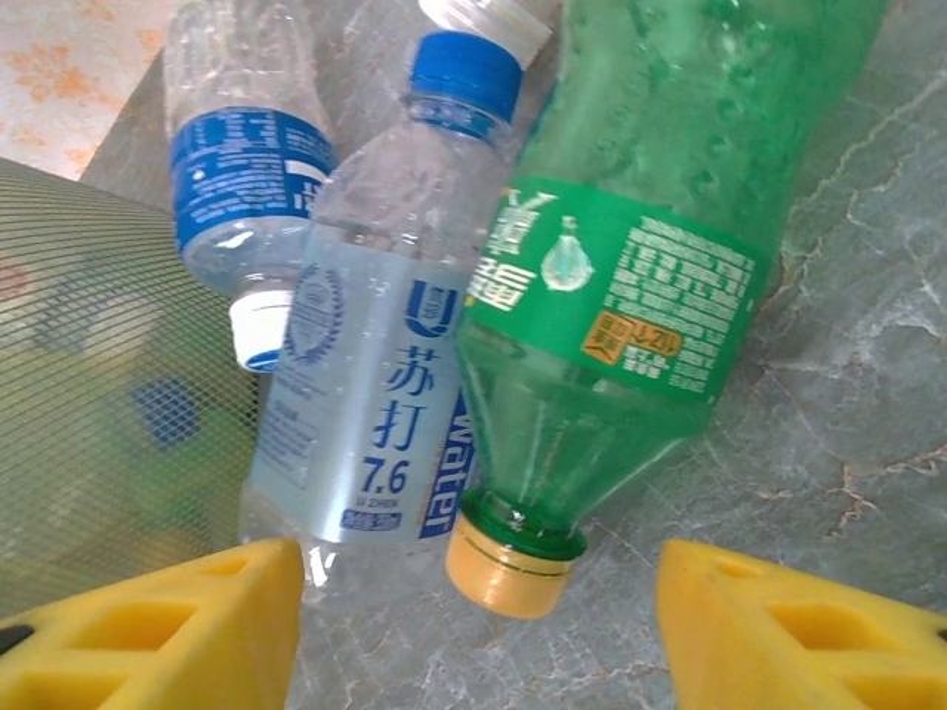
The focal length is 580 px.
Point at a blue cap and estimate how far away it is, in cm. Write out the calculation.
Position in the image: (459, 65)
Endpoints: (416, 55), (519, 87)
Size in pixels = sqrt((519 - 416)**2 + (87 - 55)**2) = 108 px
Real size ~ 3.0 cm
Distance from the camera = focal length * real size / size in pixels = 580 * 3.0 / 108 = 16.1 cm
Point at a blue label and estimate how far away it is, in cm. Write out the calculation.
Position in the image: (241, 161)
Endpoints: (172, 187), (331, 144)
Size in pixels = sqrt((331 - 172)**2 + (187 - 144)**2) = 165 px
Real size ~ 6.0 cm
Distance from the camera = focal length * real size / size in pixels = 580 * 6.0 / 165 = 21.1 cm
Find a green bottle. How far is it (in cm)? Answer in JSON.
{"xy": [619, 281], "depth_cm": 10.3}
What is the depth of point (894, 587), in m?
0.119
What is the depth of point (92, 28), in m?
0.415
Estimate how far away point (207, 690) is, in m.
0.063
